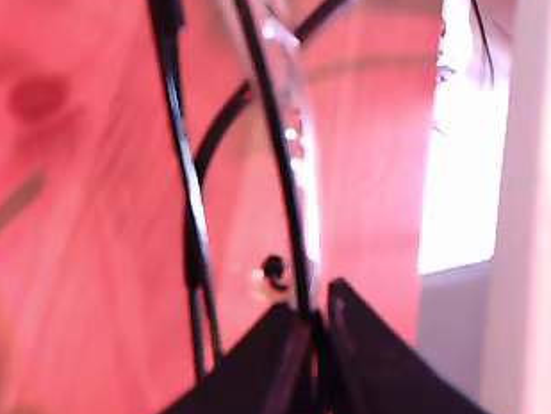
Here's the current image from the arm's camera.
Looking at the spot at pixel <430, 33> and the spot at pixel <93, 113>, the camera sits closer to the spot at pixel <93, 113>.
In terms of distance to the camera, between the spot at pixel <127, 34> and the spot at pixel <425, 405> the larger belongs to the spot at pixel <127, 34>.
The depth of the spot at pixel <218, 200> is 20.6 cm.
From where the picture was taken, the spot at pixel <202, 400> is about 9.5 cm away.
